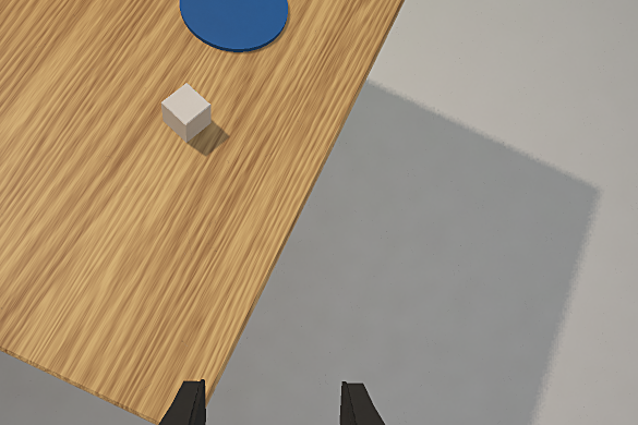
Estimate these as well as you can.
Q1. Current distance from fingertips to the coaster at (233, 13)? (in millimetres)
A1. 434

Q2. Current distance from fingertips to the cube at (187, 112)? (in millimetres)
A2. 335

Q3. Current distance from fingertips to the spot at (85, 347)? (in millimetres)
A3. 288

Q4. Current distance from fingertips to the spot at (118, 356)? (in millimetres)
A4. 279

